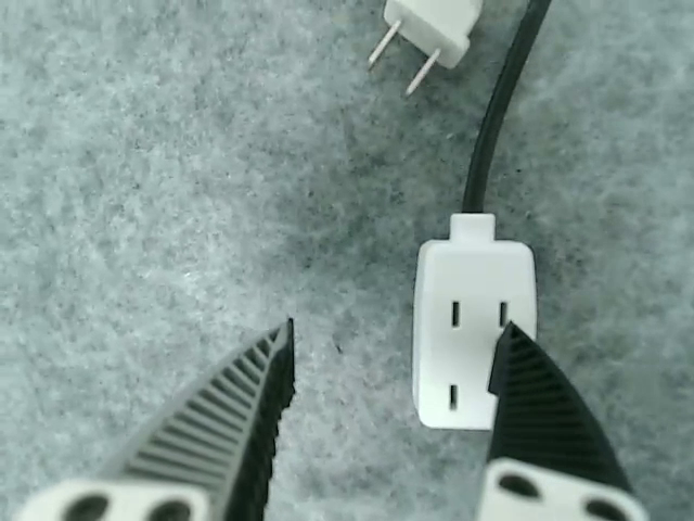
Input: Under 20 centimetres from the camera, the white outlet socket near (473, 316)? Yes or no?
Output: Yes
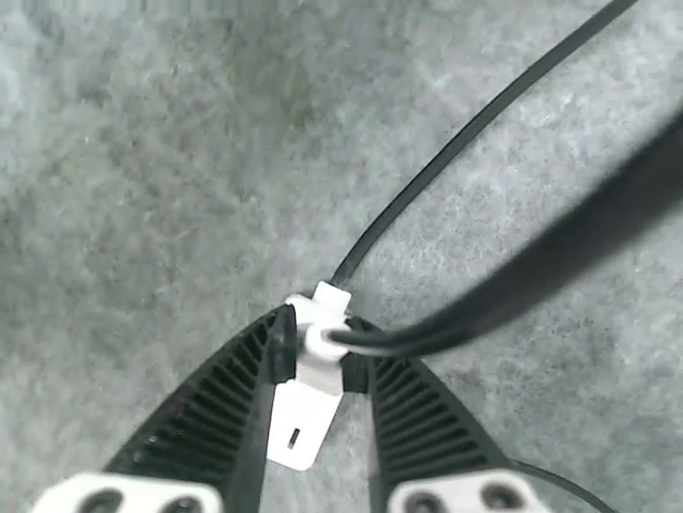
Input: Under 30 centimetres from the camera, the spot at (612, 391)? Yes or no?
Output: Yes
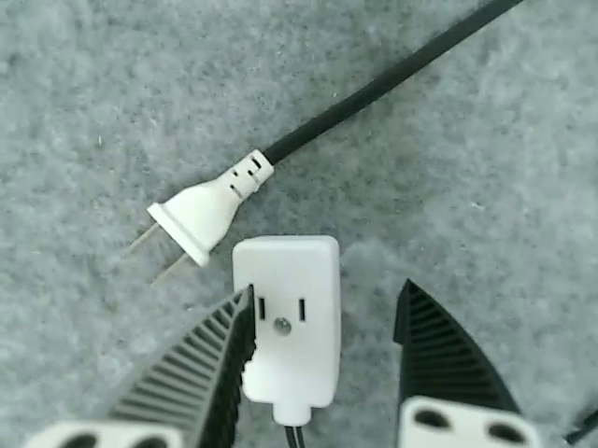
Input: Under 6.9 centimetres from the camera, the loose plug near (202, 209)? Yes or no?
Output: No
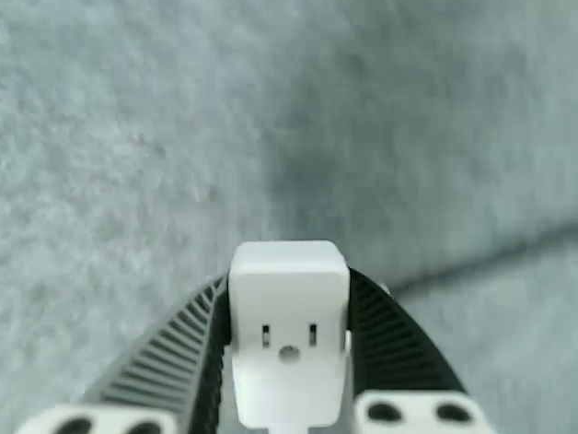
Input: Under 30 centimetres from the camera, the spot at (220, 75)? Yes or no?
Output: Yes
